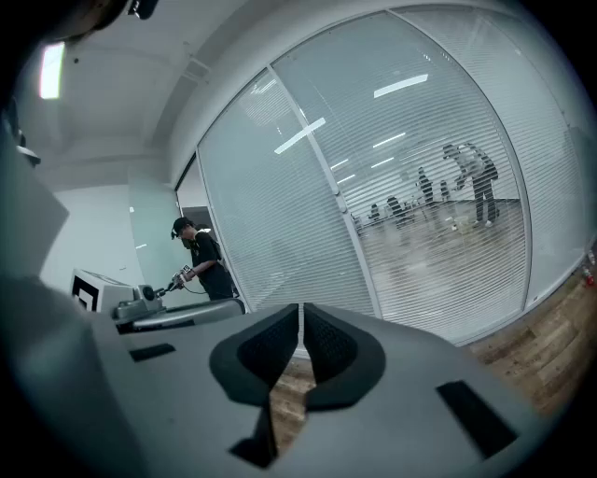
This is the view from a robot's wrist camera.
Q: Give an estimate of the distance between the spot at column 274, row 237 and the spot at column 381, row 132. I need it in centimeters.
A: 96.4 centimeters.
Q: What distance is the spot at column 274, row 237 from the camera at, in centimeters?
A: 103.8 centimeters.
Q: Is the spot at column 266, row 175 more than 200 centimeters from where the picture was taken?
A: No.
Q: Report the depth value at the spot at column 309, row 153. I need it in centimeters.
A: 81.4 centimeters.
